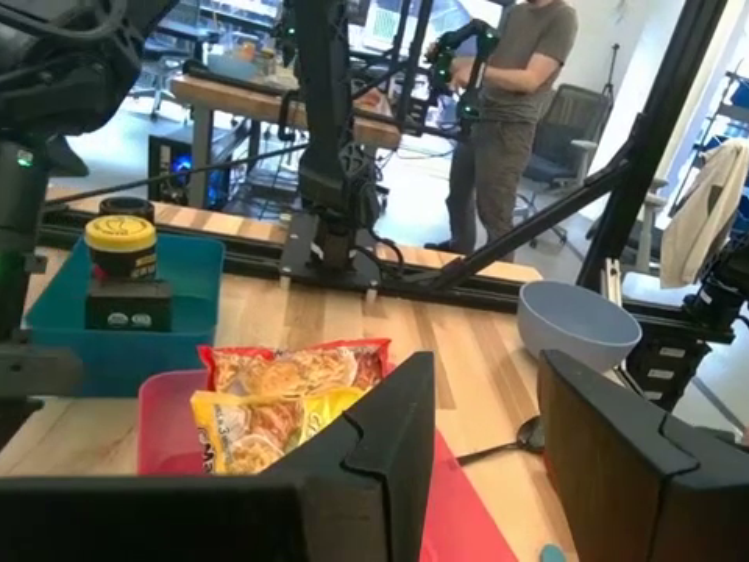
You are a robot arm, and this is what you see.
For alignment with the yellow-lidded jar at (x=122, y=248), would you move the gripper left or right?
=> left
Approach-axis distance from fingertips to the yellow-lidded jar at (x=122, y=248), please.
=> 29.7 centimeters
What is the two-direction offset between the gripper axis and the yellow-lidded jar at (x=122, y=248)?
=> 27.7 centimeters left, 5.6 centimeters down
